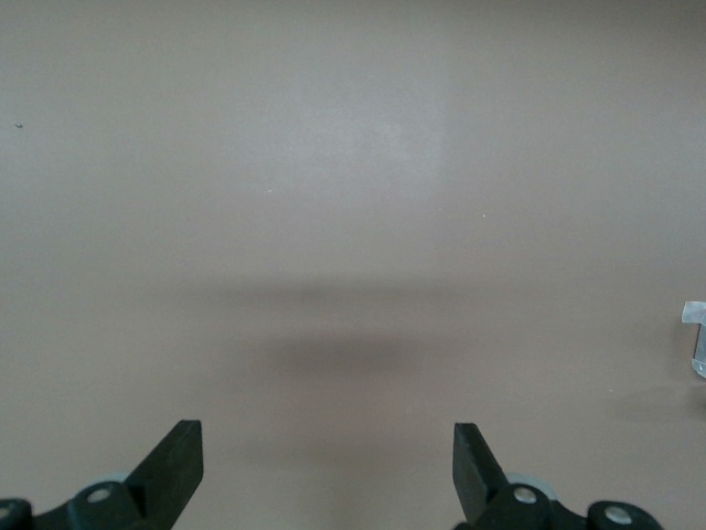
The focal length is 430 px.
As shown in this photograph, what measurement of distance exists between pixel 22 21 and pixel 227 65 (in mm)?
244

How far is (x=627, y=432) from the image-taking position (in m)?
0.605

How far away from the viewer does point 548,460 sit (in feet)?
1.998

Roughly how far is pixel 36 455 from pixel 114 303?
24.9 cm

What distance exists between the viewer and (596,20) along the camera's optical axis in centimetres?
52.0

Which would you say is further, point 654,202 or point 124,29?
point 654,202

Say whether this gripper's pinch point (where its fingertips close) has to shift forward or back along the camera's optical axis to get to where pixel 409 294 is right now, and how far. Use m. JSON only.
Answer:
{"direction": "forward", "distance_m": 0.403}

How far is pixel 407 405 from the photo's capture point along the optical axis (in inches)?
23.26

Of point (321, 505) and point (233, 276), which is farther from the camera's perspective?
point (321, 505)

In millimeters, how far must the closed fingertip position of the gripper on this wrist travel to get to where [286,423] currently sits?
461

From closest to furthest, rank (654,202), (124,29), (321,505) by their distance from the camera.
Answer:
(124,29)
(654,202)
(321,505)

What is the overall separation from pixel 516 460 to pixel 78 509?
24.68 inches

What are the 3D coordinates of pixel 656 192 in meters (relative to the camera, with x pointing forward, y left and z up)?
(0.555, -0.393, 0.101)

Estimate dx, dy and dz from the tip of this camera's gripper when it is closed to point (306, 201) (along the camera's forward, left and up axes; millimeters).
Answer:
(381, 54, 149)

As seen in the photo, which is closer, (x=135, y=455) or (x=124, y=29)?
(x=124, y=29)

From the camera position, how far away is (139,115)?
1.720 feet

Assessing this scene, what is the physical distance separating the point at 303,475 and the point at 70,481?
328 mm

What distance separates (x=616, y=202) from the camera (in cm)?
55.5

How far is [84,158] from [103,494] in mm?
546

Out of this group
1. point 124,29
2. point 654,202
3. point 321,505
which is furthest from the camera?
point 321,505

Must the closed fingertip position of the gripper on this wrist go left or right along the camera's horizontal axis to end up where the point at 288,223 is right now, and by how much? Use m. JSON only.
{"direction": "left", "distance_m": 0.077}

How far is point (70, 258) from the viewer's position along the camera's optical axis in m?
0.549

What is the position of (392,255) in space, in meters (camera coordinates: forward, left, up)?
(0.559, -0.046, 0.018)

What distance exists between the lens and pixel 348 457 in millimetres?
601

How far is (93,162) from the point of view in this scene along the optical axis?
532mm

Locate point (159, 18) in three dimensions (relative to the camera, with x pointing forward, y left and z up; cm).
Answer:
(50.8, 23.7, 30.2)

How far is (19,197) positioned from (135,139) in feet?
0.546
